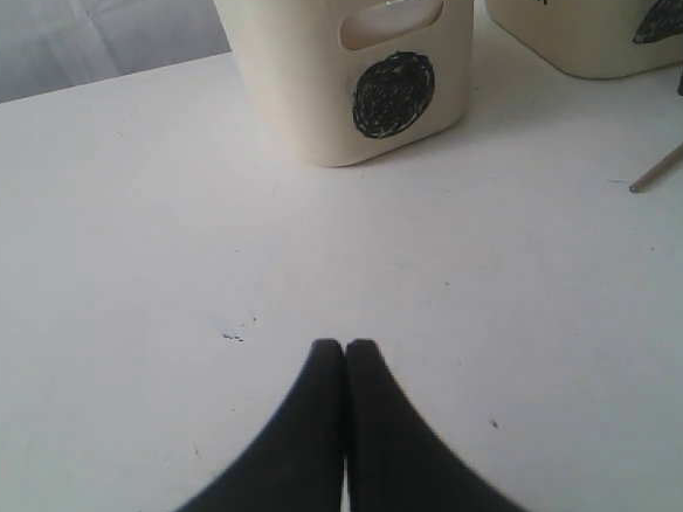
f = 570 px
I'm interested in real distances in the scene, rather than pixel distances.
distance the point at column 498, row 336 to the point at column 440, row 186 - 149 millimeters
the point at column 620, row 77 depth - 493 millimeters
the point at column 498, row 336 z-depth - 314 millimeters
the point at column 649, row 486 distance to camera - 242 millimeters
